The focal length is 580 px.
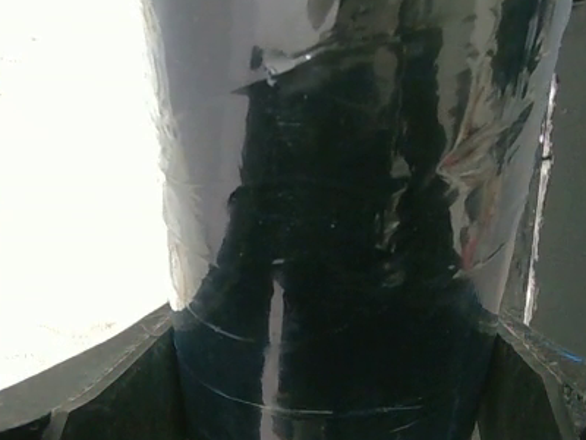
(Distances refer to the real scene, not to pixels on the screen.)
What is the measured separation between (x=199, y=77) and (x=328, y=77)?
17mm

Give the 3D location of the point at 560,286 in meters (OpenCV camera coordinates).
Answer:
(0.167, 0.041, 0.344)

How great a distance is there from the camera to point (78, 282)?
355 mm

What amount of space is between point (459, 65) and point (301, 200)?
27mm

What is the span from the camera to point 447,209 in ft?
0.27

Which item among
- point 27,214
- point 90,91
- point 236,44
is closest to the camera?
point 236,44

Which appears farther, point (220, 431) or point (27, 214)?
point (27, 214)

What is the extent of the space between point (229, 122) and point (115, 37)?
365 millimetres

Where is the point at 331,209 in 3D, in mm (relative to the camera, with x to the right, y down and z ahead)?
(5, -1, 78)

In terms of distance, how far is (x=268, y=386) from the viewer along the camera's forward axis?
3.70 inches

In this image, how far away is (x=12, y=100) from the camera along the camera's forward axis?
39.3 cm

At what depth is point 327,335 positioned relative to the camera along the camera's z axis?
0.285ft

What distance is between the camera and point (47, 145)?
0.38m

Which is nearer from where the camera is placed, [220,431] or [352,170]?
[352,170]

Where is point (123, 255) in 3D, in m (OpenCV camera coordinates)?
(-0.102, 0.022, 0.359)

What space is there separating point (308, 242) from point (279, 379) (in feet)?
0.09

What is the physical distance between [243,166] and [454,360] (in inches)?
2.00

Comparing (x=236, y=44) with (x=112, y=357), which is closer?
(x=236, y=44)

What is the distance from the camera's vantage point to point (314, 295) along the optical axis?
0.08 metres

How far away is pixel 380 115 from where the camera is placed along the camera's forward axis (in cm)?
7.2

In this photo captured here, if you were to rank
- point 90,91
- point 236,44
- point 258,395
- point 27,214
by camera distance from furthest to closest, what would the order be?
point 90,91
point 27,214
point 258,395
point 236,44

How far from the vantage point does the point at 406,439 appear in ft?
0.33

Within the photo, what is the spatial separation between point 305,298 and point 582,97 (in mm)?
370
